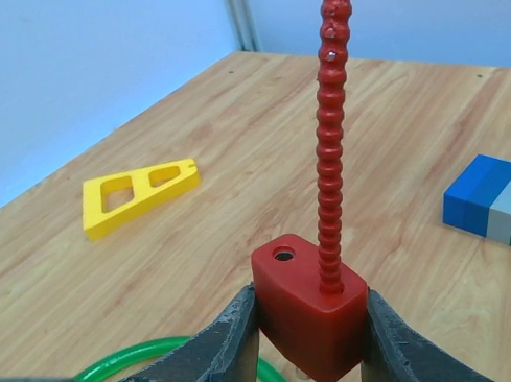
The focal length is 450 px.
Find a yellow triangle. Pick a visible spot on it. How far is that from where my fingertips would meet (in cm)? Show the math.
Where the fingertips would meet: at (314, 298), depth ≈ 14.9 cm
Yellow triangle: at (158, 183), depth ≈ 50.1 cm
Forward = object depth − fingertip depth = 50.1 − 14.9 = 35.2 cm
Right of the fingertips ≈ -17.7 cm
Down from the fingertips ≈ -8.7 cm
Straight-line distance = √(forward² + right² + down²) = √(35.2² + (-17.7)² + (-8.7)²) = 40.3 cm
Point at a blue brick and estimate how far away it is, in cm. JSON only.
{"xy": [503, 172], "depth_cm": 36.8}
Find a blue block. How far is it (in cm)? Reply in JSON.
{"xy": [456, 196], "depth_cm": 35.7}
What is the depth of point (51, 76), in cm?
55.5
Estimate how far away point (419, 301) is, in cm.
32.8
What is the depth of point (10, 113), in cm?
52.7
